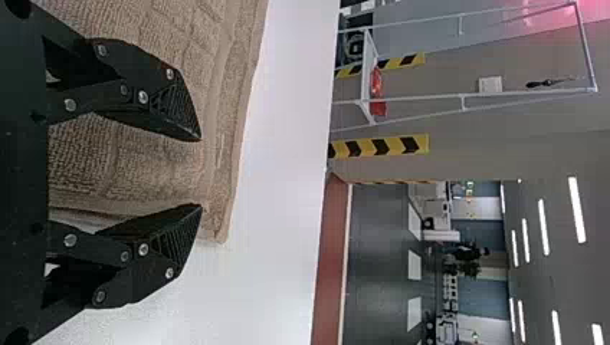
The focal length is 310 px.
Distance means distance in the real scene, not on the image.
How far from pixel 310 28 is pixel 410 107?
5.904 ft

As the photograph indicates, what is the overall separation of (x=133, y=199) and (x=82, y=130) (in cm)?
4.5

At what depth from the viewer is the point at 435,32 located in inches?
82.93

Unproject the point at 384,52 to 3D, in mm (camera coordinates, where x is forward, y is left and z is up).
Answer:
(2290, -553, 874)

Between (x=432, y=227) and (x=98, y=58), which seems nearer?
(x=98, y=58)

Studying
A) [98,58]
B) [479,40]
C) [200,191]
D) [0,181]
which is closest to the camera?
[0,181]

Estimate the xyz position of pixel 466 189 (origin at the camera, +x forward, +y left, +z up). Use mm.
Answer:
(11590, -5857, -667)

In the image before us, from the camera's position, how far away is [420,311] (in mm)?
7078

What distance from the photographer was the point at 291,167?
0.352 metres

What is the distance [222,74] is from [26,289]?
0.619 ft

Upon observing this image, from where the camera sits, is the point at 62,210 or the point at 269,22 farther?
the point at 269,22

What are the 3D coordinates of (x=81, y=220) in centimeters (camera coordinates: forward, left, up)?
(15.8, 11.7, -2.5)

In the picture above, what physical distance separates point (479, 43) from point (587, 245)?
15.167ft

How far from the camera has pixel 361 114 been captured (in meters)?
2.183

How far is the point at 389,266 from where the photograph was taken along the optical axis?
14.931ft

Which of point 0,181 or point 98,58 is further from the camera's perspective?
point 98,58

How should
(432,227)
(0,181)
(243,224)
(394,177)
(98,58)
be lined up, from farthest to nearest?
1. (432,227)
2. (394,177)
3. (243,224)
4. (98,58)
5. (0,181)

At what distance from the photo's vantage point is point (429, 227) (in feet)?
27.707

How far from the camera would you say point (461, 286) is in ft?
38.581

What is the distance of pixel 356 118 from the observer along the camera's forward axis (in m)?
2.191

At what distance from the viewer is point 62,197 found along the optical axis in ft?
0.479

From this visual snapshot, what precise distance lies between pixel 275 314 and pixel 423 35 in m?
2.282

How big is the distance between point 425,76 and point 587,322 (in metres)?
5.469
